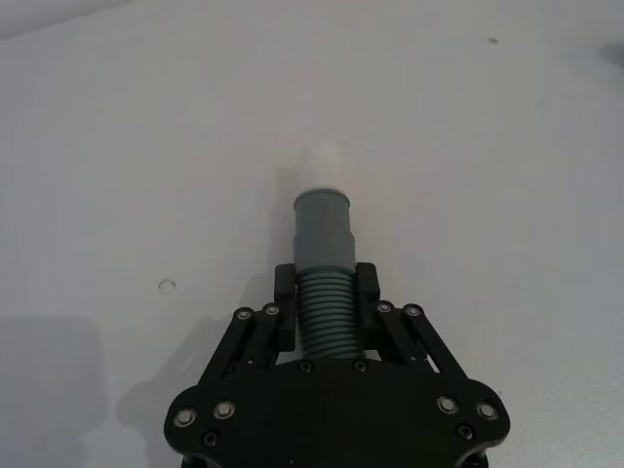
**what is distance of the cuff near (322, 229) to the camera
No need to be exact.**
17 centimeters, roughly.

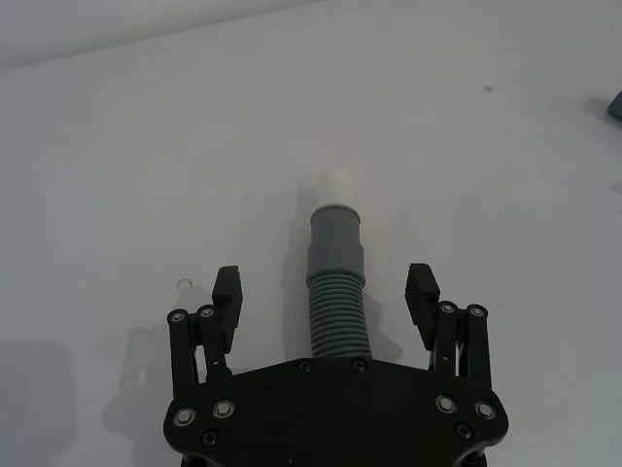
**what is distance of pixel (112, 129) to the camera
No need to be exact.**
28 centimeters, roughly.

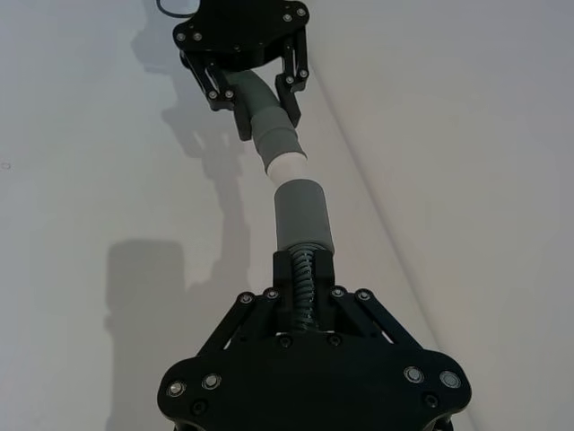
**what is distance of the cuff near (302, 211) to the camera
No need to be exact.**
18 centimeters, roughly.

